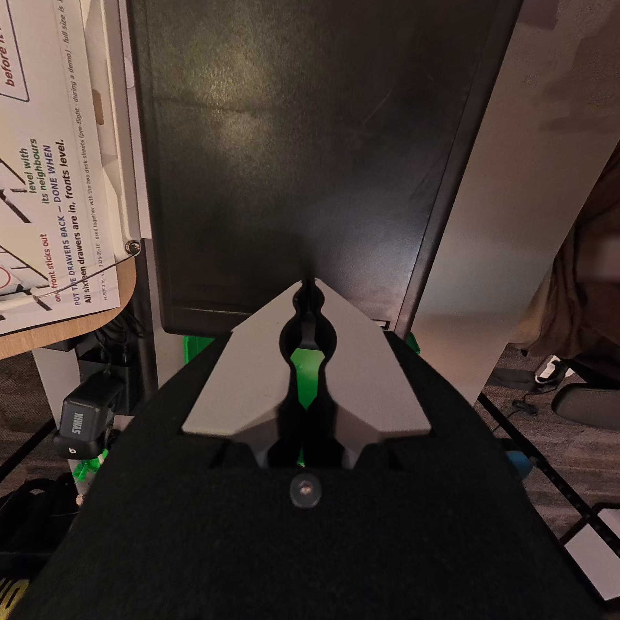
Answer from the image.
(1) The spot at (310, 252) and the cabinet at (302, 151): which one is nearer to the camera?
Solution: The cabinet at (302, 151).
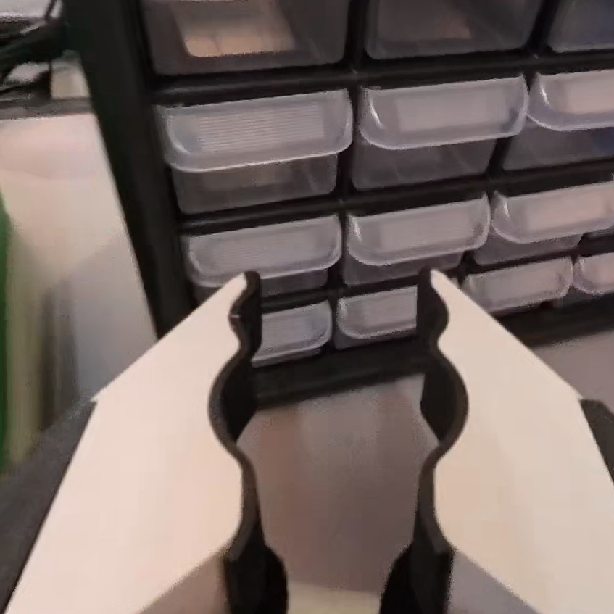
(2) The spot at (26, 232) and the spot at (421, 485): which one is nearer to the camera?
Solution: The spot at (421, 485).
